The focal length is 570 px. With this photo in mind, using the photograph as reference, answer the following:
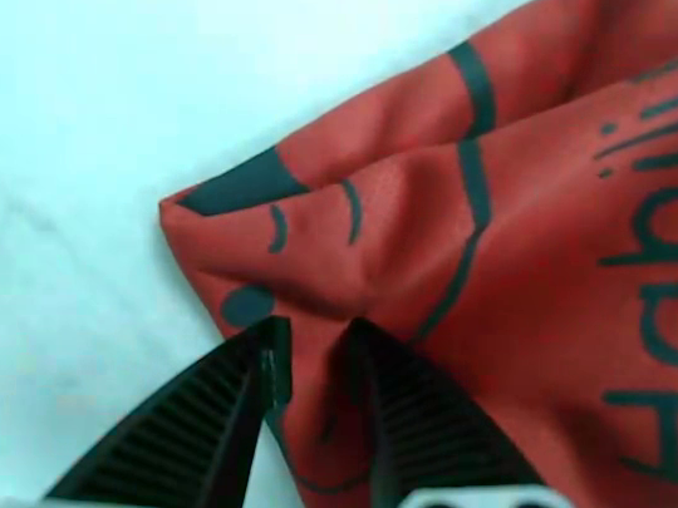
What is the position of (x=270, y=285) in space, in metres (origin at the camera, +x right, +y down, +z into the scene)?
(-0.014, 0.007, 0.119)

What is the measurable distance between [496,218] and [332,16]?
0.164 feet

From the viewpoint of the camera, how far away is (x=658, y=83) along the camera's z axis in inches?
4.05

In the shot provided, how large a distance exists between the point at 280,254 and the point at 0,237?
5.9cm

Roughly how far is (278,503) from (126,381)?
46 millimetres

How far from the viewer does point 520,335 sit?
0.378 ft

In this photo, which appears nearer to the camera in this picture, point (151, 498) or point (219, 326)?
point (151, 498)

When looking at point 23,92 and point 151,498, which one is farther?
point 23,92

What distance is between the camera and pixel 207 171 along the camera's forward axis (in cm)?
11.5

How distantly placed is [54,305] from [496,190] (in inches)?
3.70

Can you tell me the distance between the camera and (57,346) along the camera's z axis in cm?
12.2

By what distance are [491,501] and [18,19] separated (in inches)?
4.55

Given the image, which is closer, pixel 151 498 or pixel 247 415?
pixel 151 498

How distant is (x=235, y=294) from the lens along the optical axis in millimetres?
121

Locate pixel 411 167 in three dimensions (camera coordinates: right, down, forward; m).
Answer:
(0.014, -0.017, 0.112)

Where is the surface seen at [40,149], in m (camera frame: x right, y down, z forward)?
(-0.060, -0.021, 0.112)

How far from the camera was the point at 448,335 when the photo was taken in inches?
4.75

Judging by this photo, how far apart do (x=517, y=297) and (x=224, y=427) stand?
0.061m

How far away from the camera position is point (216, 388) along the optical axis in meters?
0.101

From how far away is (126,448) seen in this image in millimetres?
86

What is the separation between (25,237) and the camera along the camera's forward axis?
0.115 metres
